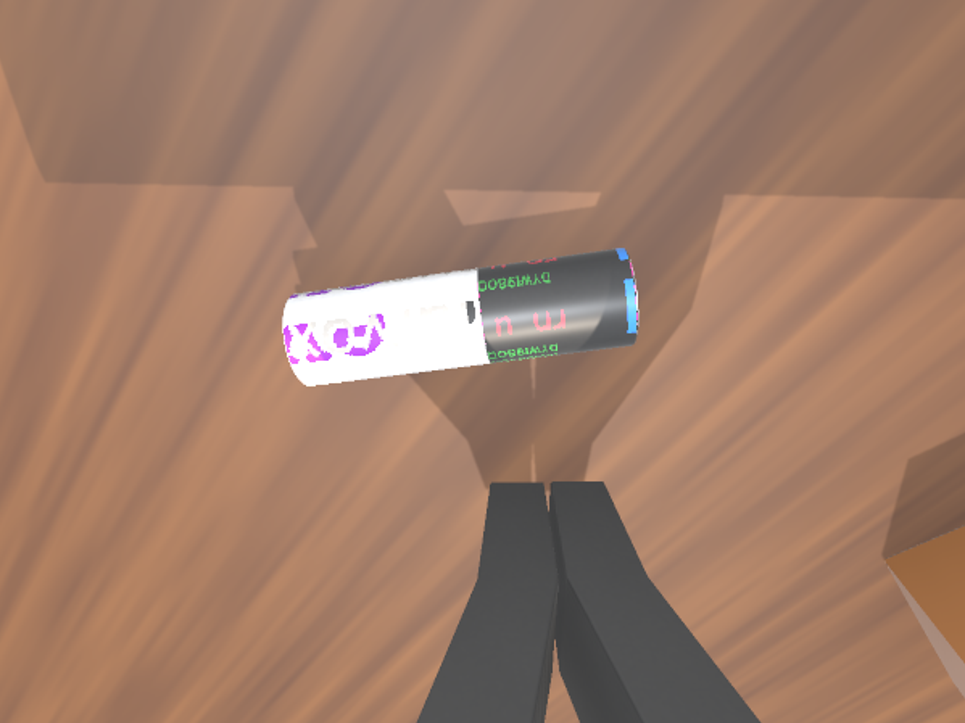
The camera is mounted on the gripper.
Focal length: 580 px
jaws-to-battery translation: Left 1.3 centimetres, up 3.8 centimetres, forward 0.0 centimetres
jaw alignment to the spot at (944,208): Right 5.7 centimetres, up 5.0 centimetres
Cam-frame TCP up/down to face the spot at (883,646): Down
offset from gripper axis to the spot at (554,411): Right 0.2 centimetres, up 1.5 centimetres
left or right from the jaws to the spot at (883,646): Right
remaining fingertip advance to the spot at (944,208): 1.1 centimetres
axial distance tip to the spot at (883,646): 1.1 centimetres
